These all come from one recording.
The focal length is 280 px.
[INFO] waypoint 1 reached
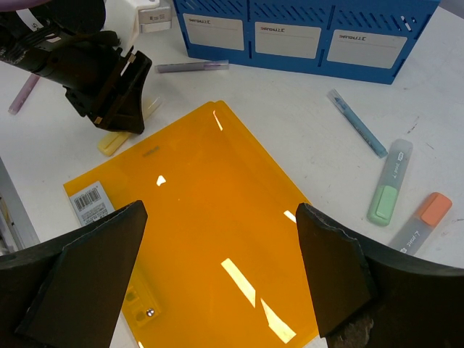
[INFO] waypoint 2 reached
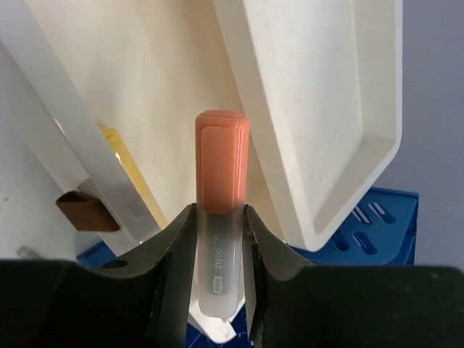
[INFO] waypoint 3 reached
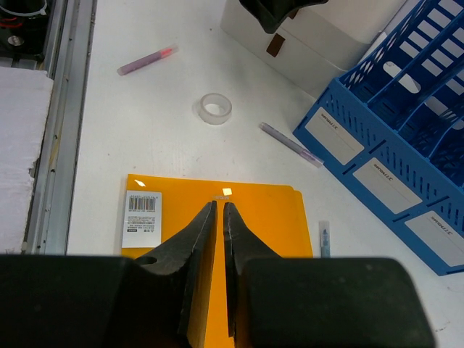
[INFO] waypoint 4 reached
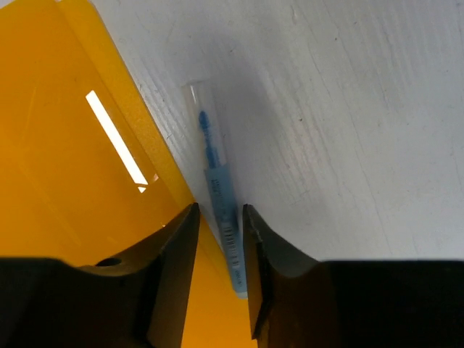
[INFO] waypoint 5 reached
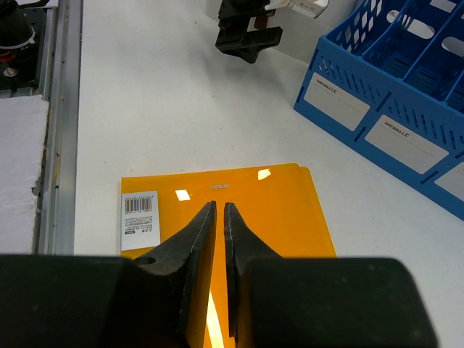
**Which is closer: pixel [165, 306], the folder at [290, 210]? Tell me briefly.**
Pixel [165, 306] is the nearer one.

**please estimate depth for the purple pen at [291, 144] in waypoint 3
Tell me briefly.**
About 462mm from the camera.

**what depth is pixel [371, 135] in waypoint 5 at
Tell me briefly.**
That's 383mm.

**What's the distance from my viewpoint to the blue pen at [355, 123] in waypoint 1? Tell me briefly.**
About 381mm.

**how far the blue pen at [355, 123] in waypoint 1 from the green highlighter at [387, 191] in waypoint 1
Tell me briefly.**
~105mm

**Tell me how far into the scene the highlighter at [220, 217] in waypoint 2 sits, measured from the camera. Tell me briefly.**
The highlighter at [220, 217] in waypoint 2 sits about 140mm away.

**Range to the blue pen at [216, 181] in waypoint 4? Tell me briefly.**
Roughly 138mm.

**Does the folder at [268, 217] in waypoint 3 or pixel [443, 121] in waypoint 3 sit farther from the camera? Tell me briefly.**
Pixel [443, 121] in waypoint 3, I'd say.

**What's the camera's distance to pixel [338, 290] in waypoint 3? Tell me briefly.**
The camera is 32mm from pixel [338, 290] in waypoint 3.

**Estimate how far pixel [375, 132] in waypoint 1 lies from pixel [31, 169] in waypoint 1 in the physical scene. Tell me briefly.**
Roughly 483mm in a straight line.

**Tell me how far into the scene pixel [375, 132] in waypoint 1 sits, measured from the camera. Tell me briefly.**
It's roughly 379mm from the lens.

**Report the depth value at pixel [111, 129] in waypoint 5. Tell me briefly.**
406mm.

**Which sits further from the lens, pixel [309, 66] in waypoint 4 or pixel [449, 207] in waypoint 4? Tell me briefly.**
That would be pixel [449, 207] in waypoint 4.

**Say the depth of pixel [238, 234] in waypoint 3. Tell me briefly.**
About 101mm.

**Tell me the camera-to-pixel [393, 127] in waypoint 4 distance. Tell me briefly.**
It's about 136mm away.

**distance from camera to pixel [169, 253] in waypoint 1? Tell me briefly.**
Estimated at 329mm.

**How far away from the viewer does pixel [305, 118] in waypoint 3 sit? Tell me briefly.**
Its depth is about 447mm.

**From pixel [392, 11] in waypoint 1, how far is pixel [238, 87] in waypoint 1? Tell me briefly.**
approx 212mm

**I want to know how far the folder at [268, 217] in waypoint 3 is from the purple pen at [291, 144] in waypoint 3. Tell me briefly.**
Just about 137mm.

